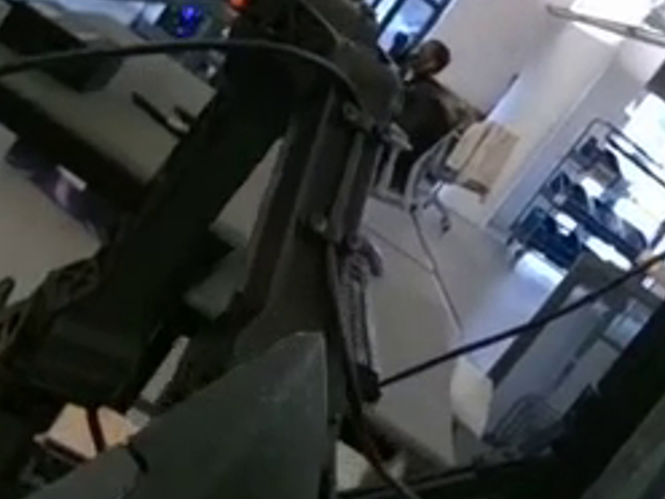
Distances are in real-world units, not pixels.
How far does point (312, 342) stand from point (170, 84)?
1197mm

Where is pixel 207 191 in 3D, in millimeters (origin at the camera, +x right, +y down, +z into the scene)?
(-76, -37, 558)

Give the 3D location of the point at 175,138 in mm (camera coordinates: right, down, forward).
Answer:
(-189, -138, 1095)

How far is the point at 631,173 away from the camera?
490.3 cm

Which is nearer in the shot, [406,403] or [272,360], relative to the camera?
[272,360]

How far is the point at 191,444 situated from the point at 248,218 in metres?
0.939

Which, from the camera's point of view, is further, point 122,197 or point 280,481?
point 122,197

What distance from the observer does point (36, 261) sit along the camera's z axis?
2.792 m

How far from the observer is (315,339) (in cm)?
10.7

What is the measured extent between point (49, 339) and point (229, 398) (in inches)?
21.03

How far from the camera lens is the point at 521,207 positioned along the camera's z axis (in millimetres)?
5072

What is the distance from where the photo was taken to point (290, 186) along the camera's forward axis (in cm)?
42.3

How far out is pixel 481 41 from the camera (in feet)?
16.473

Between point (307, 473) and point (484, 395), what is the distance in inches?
62.38

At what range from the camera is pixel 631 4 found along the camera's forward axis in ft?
16.068

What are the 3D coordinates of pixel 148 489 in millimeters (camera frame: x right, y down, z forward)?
(-14, 18, 69)

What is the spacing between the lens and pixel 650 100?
4872 mm

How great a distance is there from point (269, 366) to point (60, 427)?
0.688 meters

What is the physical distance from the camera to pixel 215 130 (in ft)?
1.770

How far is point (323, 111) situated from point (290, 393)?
0.358m
